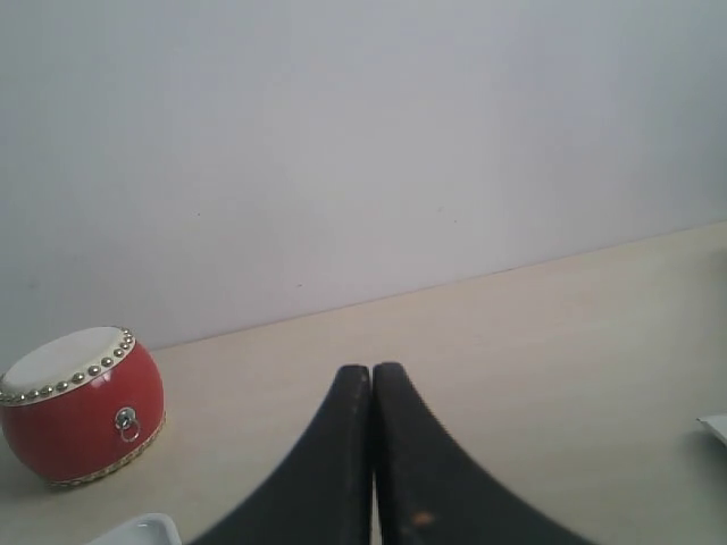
Operator: Of the two, the point at (x=31, y=173) and the drum at (x=80, y=402), which one is farther back?
(A) the point at (x=31, y=173) (B) the drum at (x=80, y=402)
Robot: (A) the point at (x=31, y=173)
Operator: From the camera, how far is the point at (x=636, y=243)?
(A) 32.4 cm (B) 47.2 cm (C) 68.7 cm (D) 22.3 cm
Robot: (C) 68.7 cm
Operator: Tell me how far into the scene the point at (x=41, y=126) sits, measured from the camera.
(A) 25.9 cm (B) 61.9 cm (C) 40.0 cm
Robot: (B) 61.9 cm
Operator: which is nearer, the point at (x=412, y=21) or the point at (x=243, y=258)
(A) the point at (x=412, y=21) (B) the point at (x=243, y=258)
Robot: (A) the point at (x=412, y=21)
Operator: Estimate the camera's range to the point at (x=713, y=233).
(A) 144.2 cm (B) 66.6 cm (C) 312.5 cm
Robot: (B) 66.6 cm
Operator: Tell me how far into the scene the point at (x=565, y=164) sits, measured from the camera.
(A) 114.6 cm (B) 65.4 cm (C) 21.3 cm (D) 37.3 cm
Robot: (B) 65.4 cm
